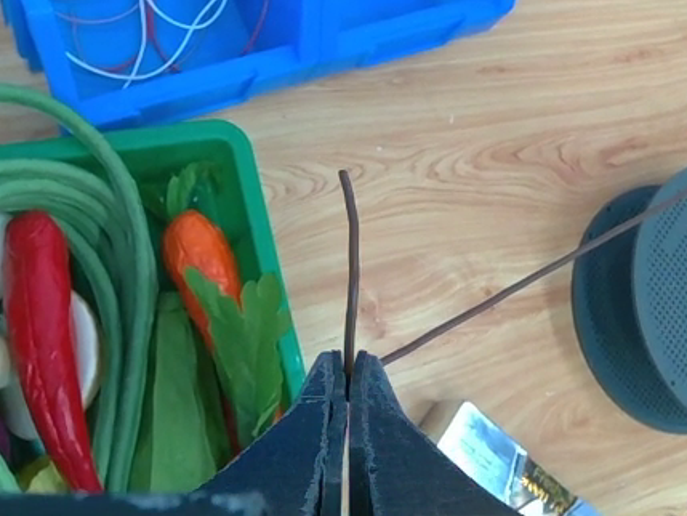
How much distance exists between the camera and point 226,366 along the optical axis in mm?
341

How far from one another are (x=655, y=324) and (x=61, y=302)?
1.191ft

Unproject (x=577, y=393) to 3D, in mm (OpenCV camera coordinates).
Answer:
(171, 99, 500)

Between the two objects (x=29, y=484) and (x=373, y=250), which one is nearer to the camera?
(x=29, y=484)

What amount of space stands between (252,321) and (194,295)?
56 mm

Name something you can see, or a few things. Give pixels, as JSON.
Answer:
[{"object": "short stub", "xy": [351, 258]}]

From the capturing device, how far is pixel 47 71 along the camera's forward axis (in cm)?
33.8

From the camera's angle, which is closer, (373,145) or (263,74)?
(263,74)

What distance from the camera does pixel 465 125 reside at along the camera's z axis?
51.3 centimetres

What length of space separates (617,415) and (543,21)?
0.313 m

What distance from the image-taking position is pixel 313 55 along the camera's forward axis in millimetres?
414

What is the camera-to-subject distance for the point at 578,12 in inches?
22.49

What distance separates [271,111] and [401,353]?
0.595 feet

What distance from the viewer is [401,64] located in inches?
19.84

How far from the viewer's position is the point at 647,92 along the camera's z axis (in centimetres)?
58.0

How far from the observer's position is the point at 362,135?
483 millimetres

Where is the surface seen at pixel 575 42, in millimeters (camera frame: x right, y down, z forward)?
(188, -174, 563)

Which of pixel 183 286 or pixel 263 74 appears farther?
pixel 263 74
